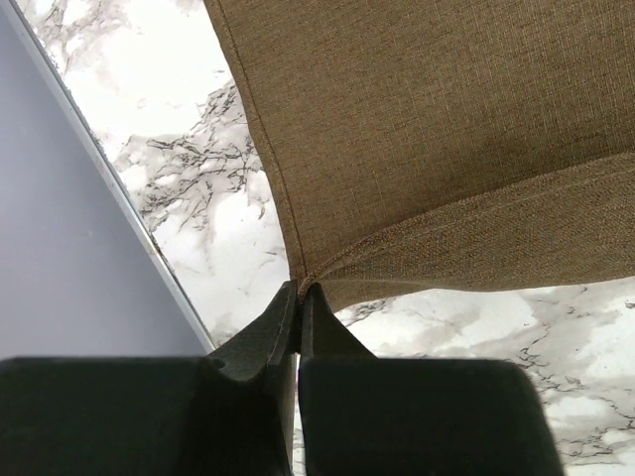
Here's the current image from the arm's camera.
**Which is at less depth: point (x=147, y=330) or point (x=246, y=55)?**
point (x=246, y=55)

**Need the farther of point (x=248, y=238) and point (x=150, y=289) from the camera.**
point (x=150, y=289)

**Not the pixel distance, the real one: how far is point (x=150, y=289) from point (x=246, y=55)? In cm, please. No need to be exact. Digits only.**
20

**Estimate the camera's range to point (x=541, y=118). In cm, please. No need to be exact. Digits only.**
18

